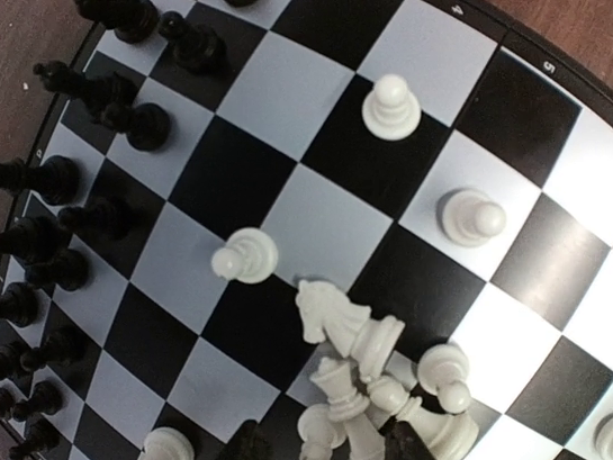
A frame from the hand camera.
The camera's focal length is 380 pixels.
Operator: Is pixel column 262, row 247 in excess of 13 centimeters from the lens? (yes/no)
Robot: no
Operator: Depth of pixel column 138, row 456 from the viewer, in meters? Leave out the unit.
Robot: 0.126
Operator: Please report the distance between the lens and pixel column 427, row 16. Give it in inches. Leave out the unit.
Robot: 3.9
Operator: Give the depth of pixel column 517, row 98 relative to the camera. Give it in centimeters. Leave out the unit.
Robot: 9.6
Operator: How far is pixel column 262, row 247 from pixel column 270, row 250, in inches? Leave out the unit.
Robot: 0.1
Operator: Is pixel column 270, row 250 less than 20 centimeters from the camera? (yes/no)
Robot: yes
